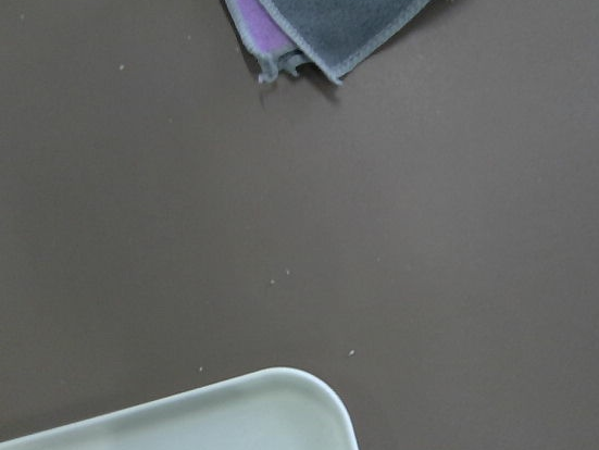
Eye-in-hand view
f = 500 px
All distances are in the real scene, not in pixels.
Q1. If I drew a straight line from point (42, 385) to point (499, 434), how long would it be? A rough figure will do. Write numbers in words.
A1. twenty-three centimetres

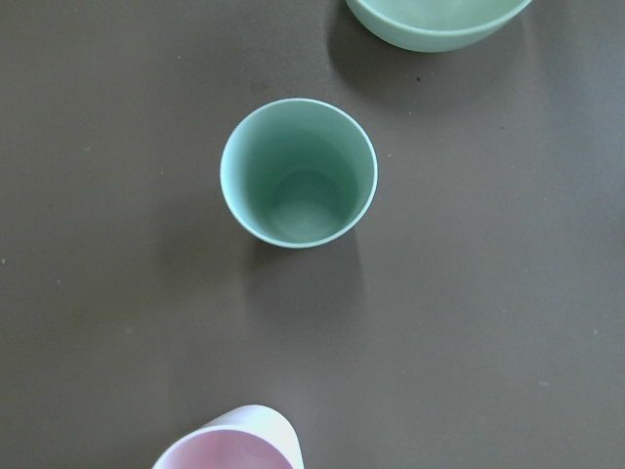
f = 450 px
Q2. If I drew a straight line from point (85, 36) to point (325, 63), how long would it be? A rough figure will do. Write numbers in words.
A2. seventeen centimetres

